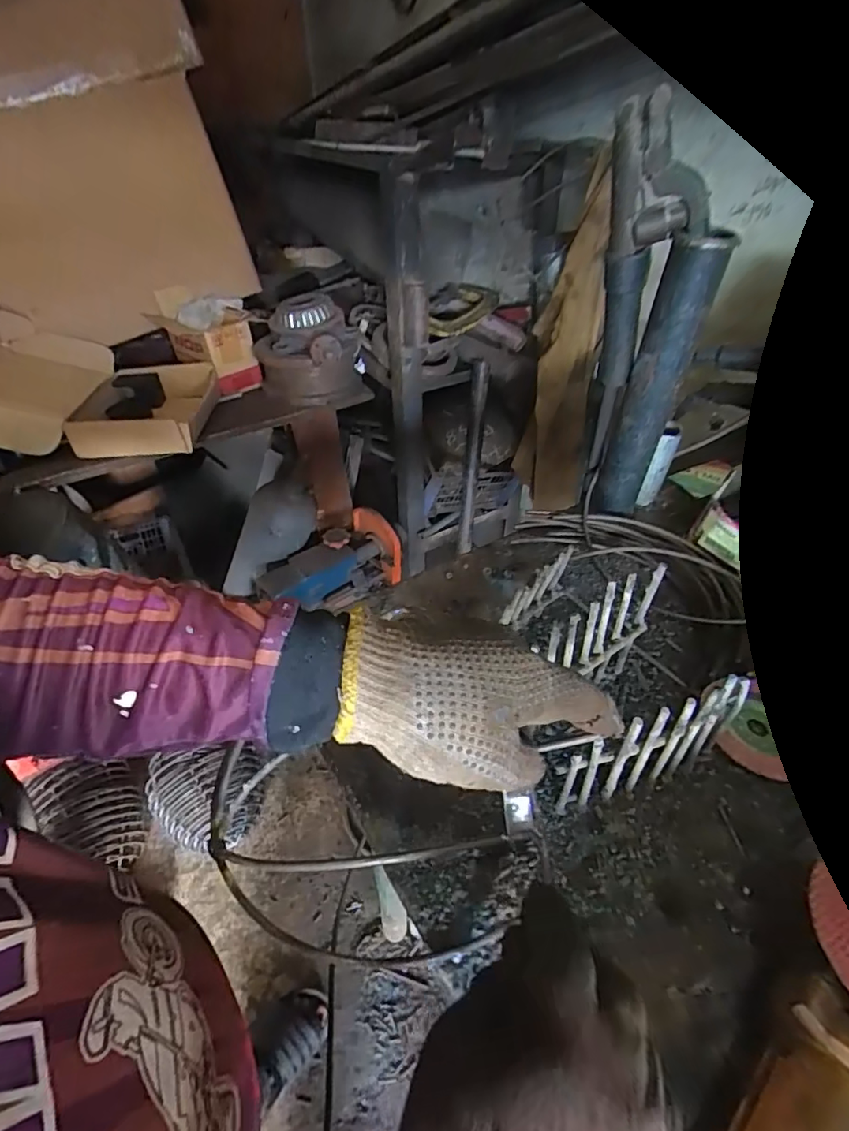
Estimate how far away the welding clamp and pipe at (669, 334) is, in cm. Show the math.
Edge pixels: (661, 87), (633, 512)
Physical size ≈ 43.5 cm
Size in pixels = sqrt((661 - 633)^2 + (512 - 87)^2) = 426 px
Focal length ≈ 530 px
Distance from the camera = focal length * physical size / size in pixels = 530 * 43.5 / 426 = 54.1 cm
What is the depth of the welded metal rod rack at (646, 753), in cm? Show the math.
Edge pixels: (547, 779), (745, 702)
Physical size ≈ 14.7 cm
Size in pixels = sqrt((745 - 547)^2 + (779 - 702)^2) = 212 px
Distance from the camera = focal length * physical size / size in pixels = 530 * 14.7 / 212 = 36.8 cm
